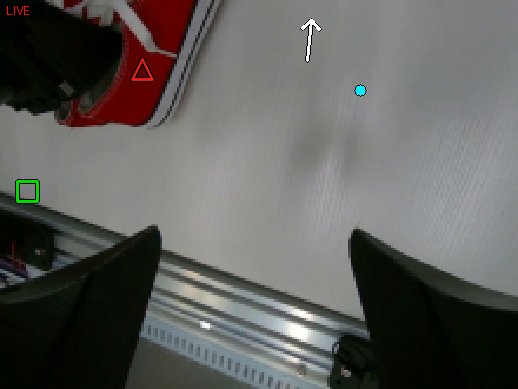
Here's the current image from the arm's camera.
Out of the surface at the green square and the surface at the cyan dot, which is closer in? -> The nearer one is the surface at the cyan dot.
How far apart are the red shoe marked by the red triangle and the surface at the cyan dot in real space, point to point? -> About 7.4 in apart.
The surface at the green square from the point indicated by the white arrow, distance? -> I'd say 17.4 in.
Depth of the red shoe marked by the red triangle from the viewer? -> Roughly 10.6 in from the viewpoint.
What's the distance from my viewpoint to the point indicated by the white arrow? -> 10.6 in from the camera.
